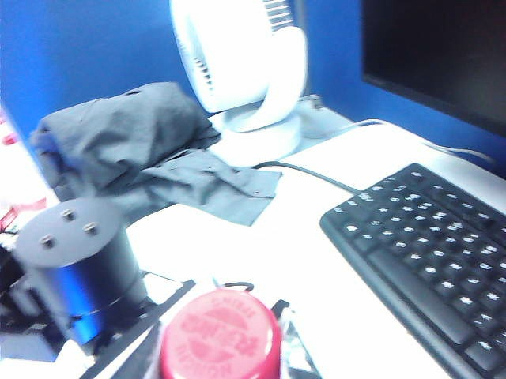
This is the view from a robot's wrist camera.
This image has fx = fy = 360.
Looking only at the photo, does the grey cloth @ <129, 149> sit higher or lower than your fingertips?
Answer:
higher
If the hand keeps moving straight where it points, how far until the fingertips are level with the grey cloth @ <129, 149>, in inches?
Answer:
15.0
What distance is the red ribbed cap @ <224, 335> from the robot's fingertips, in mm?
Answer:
14
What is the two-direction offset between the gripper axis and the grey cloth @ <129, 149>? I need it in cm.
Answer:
left: 17.4 and down: 13.0
